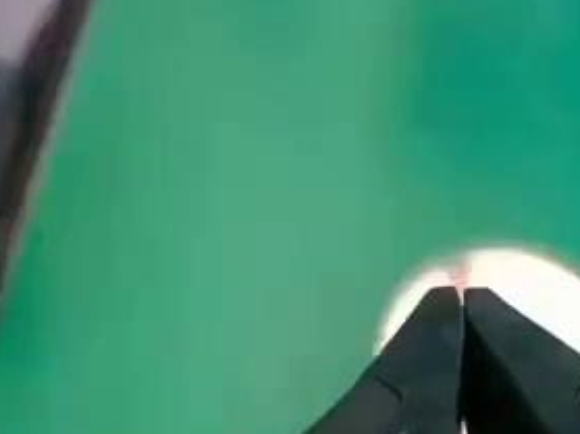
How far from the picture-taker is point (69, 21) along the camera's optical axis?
38.8cm

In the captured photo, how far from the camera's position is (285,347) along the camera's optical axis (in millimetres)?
275

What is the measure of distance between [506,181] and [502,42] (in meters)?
0.082

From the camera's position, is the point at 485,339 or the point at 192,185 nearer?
the point at 485,339

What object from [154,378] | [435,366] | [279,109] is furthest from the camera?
[279,109]

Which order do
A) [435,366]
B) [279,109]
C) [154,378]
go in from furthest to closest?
1. [279,109]
2. [154,378]
3. [435,366]

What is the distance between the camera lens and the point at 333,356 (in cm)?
26.9

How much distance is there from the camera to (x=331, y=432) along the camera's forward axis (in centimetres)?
6.2

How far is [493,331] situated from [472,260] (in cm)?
19.8

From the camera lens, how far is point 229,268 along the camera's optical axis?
29.7cm

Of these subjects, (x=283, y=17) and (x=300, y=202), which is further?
(x=283, y=17)

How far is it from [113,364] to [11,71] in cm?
17.7

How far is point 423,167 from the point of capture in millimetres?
300

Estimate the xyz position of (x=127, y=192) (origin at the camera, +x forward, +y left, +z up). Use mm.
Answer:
(326, 73, 12)

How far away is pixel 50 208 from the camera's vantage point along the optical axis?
33.0cm

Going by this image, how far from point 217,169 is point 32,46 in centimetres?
13.8

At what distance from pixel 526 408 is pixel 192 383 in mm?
226

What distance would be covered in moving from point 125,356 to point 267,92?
0.139 meters

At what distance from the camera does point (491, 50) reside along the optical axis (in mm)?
323

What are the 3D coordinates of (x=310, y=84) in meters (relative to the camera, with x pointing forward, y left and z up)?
(0.335, -0.011, 0.066)

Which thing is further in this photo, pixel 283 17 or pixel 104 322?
pixel 283 17

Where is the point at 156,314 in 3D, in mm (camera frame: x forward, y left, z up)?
(294, 54, -41)

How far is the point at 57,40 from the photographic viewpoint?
382mm
